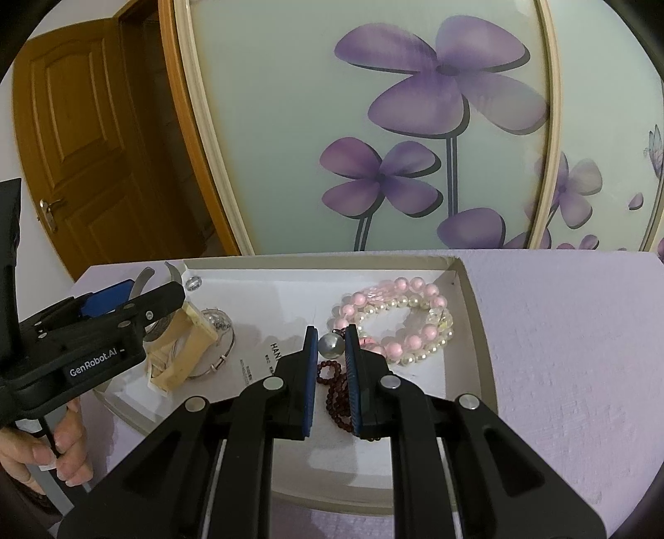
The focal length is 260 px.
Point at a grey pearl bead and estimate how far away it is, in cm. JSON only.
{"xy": [331, 344], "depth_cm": 12.2}
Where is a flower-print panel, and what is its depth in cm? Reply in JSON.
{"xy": [291, 125], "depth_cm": 48.1}
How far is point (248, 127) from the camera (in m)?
0.492
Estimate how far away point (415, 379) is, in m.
0.150
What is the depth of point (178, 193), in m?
1.555
